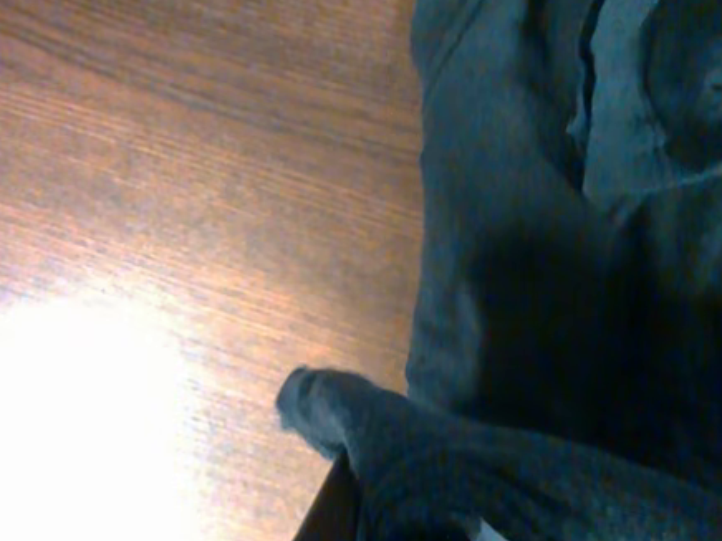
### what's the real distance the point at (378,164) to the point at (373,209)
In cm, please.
1.7cm

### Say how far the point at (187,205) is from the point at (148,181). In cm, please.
1.9cm

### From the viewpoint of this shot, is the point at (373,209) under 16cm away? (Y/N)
N

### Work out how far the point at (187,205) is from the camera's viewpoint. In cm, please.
21.4cm

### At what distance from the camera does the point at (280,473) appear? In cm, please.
22.3cm

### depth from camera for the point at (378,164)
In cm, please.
20.2cm

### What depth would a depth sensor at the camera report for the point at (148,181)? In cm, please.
21.5cm

